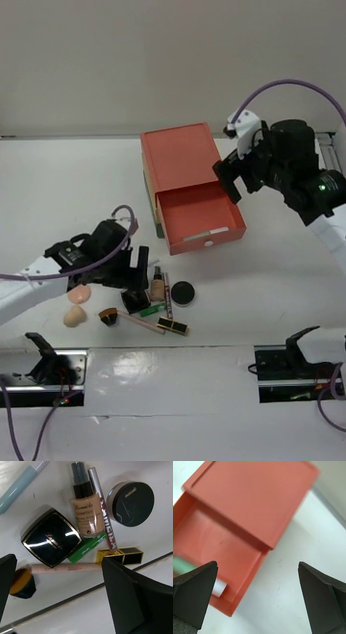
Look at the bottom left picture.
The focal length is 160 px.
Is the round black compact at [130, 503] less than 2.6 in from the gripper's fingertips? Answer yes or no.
No
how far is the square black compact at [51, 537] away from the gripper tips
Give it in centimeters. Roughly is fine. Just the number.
7
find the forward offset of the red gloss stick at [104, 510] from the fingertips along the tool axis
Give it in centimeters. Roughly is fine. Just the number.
10
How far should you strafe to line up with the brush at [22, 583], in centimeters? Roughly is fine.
5 left
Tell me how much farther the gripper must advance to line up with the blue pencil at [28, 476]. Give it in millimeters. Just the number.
92
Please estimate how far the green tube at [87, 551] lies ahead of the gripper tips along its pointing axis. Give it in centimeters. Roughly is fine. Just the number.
6
